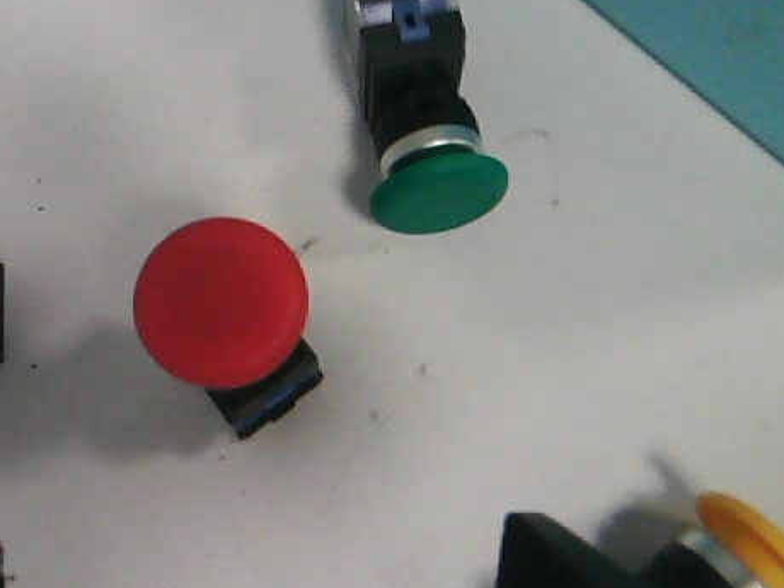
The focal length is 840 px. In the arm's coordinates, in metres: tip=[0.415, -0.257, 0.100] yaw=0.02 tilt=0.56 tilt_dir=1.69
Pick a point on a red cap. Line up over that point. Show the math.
Red cap: pixel (222, 288)
Going straight down, the gripper lands at: (284, 518)
Gap right in the image ≈ -0.013 m
Gap up in the image ≈ 0.050 m
Image right, in the arm's axes = (cos(yaw), sin(yaw)) = (cos(0.02), sin(0.02)) = (1.000, 0.020)
Image up, in the arm's axes = (-sin(yaw), cos(yaw)) = (-0.020, 1.000)
Move = gap right · image right + gap up · image up = -0.013 · (1.000, 0.020) + 0.050 · (-0.020, 1.000) = (-0.014, 0.050) m
Target = tip + move = (0.415, -0.257) + (-0.014, 0.050) = (0.401, -0.207) m
Distance to move = √((-0.014)² + 0.050²) = 0.052 m
Lined up before moving (within 0.02 m)? 0.052 ≥ 0.02, so no
